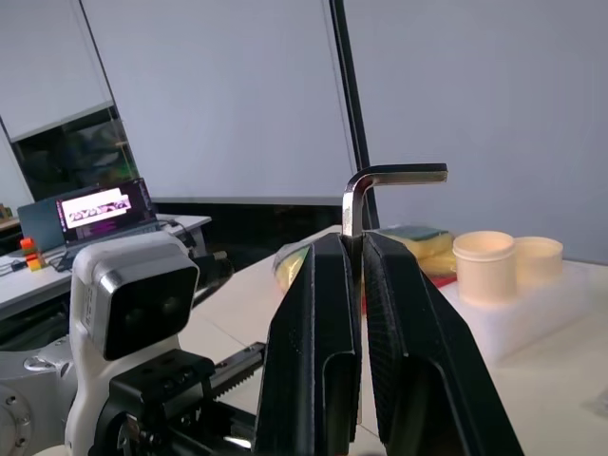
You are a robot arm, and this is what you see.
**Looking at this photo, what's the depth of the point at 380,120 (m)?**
Depth: 0.923m.

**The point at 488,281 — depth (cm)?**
Approximately 37.3cm.

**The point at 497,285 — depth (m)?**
Maybe 0.371m.

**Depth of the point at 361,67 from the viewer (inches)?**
35.8in or so.

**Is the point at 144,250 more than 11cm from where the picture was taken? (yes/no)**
yes

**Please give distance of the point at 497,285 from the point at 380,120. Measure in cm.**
approx 63.8cm

